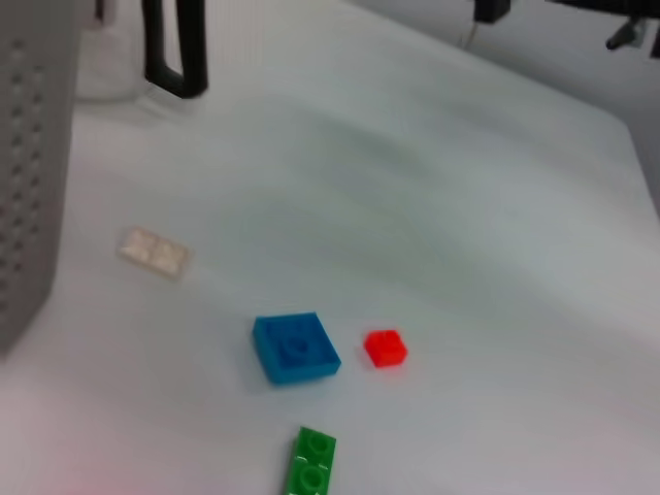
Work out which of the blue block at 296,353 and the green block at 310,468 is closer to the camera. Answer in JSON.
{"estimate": "green block"}
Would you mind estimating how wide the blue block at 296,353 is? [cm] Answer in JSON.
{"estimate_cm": 3.4}
